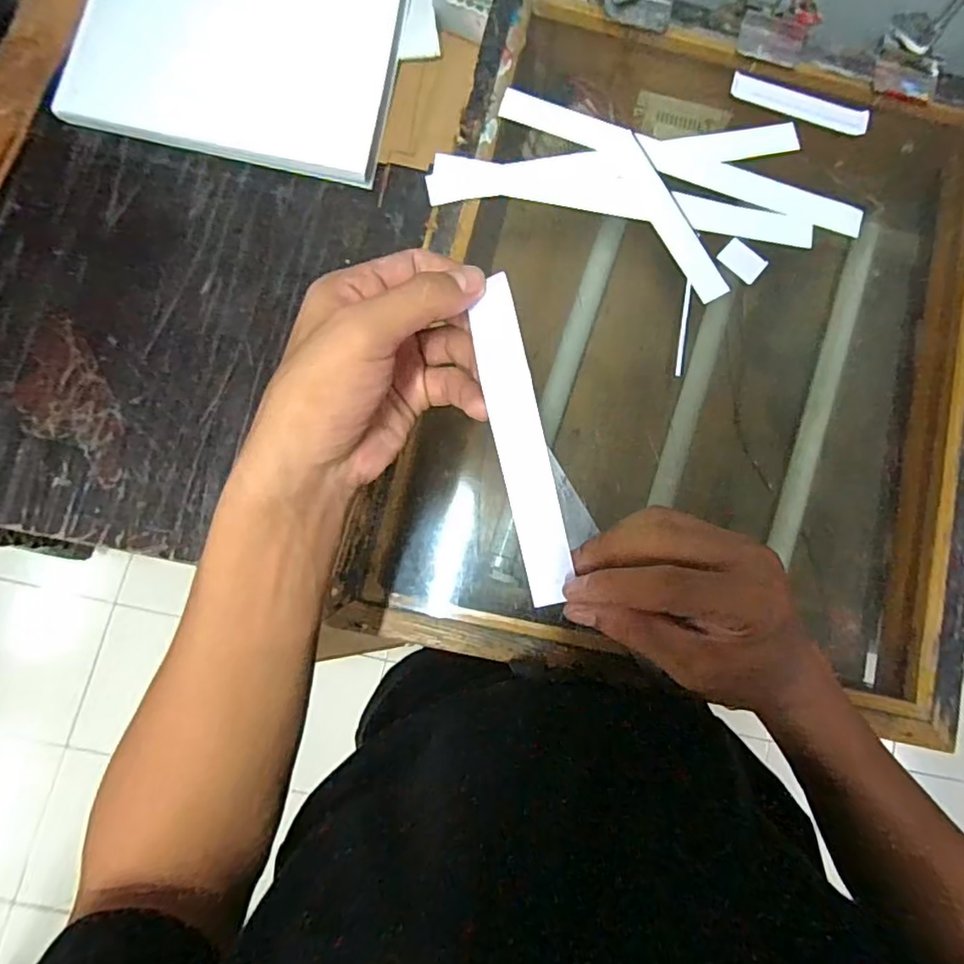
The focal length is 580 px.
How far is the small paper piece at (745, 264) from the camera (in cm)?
49.7
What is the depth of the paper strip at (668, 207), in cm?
49.2
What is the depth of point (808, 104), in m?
0.51
